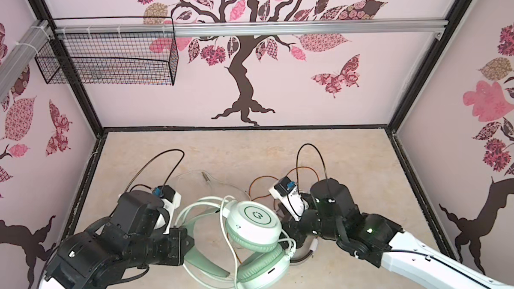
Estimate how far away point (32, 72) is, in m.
0.854
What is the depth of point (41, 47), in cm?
85.3
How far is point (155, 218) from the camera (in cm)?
49.4
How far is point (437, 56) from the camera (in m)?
1.002
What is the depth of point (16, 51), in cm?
78.5
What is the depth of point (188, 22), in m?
0.942
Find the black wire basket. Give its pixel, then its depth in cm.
(141, 59), 80.7 cm
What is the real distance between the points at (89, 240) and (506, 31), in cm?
102.9
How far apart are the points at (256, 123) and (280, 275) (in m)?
0.804
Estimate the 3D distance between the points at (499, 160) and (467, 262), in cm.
32.6
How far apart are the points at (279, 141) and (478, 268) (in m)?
0.710
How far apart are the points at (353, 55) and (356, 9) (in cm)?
16.1
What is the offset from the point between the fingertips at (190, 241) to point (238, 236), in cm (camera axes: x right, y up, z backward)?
10.0, 4.7, 14.4
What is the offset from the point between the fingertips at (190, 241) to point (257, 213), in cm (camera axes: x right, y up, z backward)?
13.5, 7.9, 10.7
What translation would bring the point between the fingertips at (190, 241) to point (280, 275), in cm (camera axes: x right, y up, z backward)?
17.3, -2.5, 13.1
